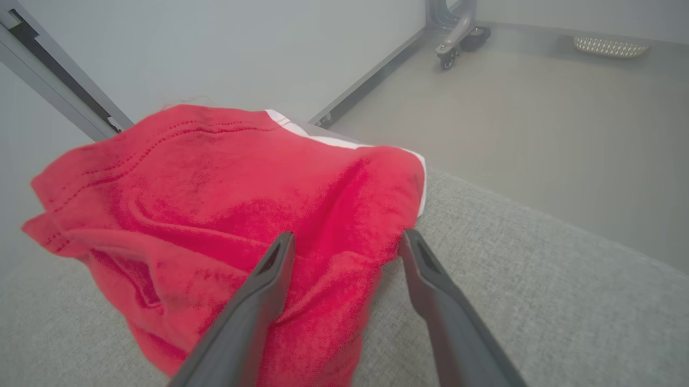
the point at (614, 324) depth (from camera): 82 millimeters.
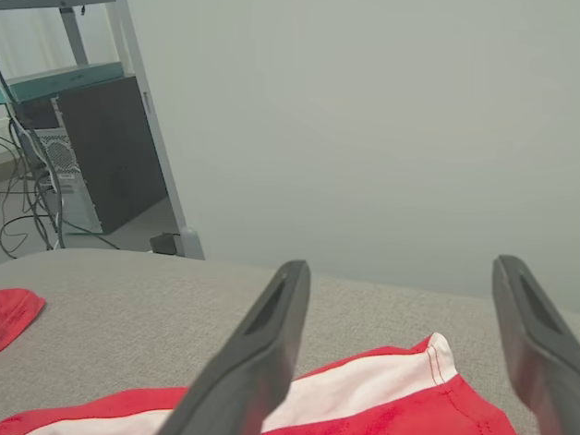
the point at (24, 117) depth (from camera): 1358 millimeters.
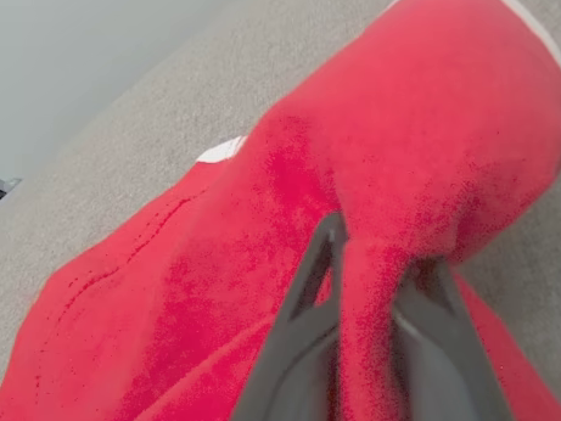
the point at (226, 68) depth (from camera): 322 millimeters.
